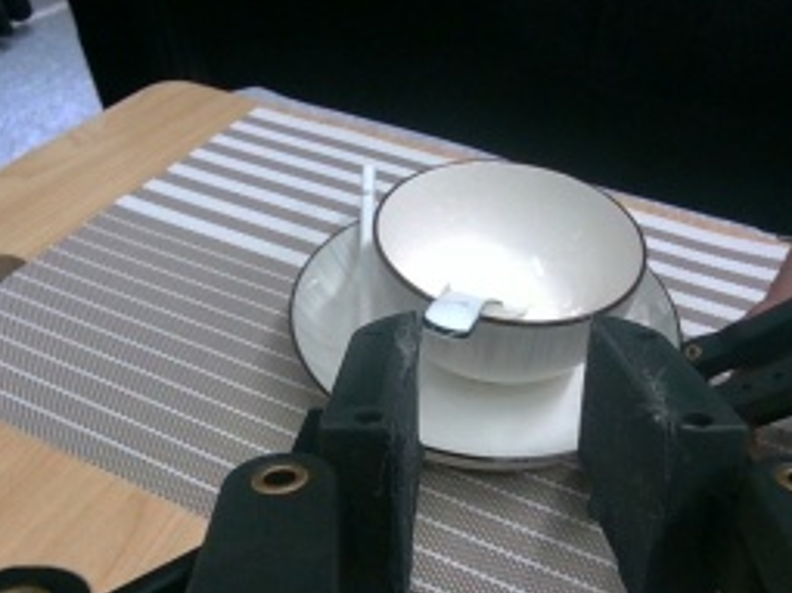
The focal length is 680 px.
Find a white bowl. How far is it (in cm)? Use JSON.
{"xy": [492, 231], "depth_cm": 32.5}
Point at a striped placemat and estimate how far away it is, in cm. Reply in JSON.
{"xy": [122, 349], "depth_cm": 32.5}
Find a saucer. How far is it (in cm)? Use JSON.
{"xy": [492, 426], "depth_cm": 29.2}
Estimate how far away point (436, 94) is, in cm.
133.2
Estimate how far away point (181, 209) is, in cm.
40.9
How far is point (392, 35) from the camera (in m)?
1.29
